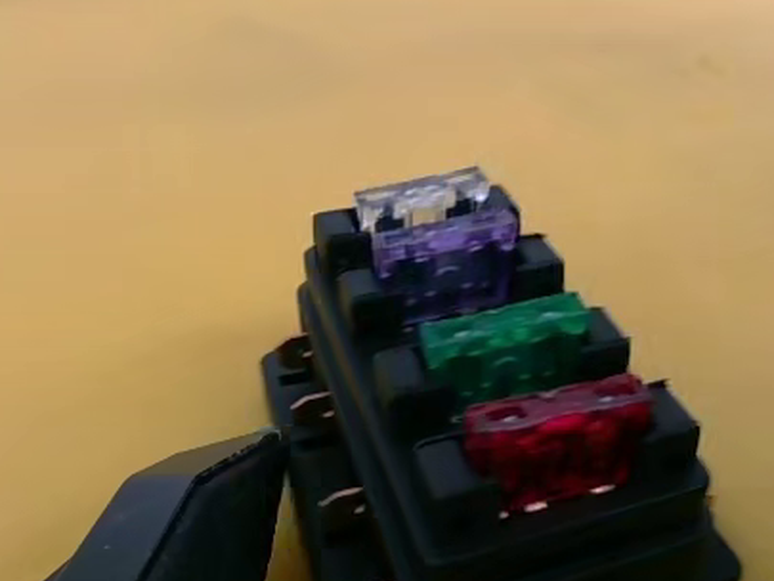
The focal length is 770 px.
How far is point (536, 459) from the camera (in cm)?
8.5
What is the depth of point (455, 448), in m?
0.09
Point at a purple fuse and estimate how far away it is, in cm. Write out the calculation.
Position in the image: (446, 255)
Opposite edges: (381, 280), (513, 252)
Apparent size = sqrt((513 - 381)^2 + (280 - 252)^2) = 135 px
Physical size ≈ 1.9 cm
Depth = focal length * physical size / apparent size = 770 * 1.9 / 135 = 10.8 cm
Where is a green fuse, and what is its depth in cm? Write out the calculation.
Position in the image: (505, 344)
Opposite edges: (429, 366), (584, 335)
Apparent size = sqrt((584 - 429)^2 + (366 - 335)^2) = 158 px
Physical size ≈ 1.9 cm
Depth = focal length * physical size / apparent size = 770 * 1.9 / 158 = 9.3 cm
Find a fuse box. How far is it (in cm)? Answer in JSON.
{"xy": [494, 513], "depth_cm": 8.5}
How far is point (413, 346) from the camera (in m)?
0.09
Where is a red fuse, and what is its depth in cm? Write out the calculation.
Position in the image: (555, 438)
Opposite edges: (473, 464), (652, 425)
Apparent size = sqrt((652 - 473)^2 + (464 - 425)^2) = 183 px
Physical size ≈ 2.1 cm
Depth = focal length * physical size / apparent size = 770 * 2.1 / 183 = 8.8 cm
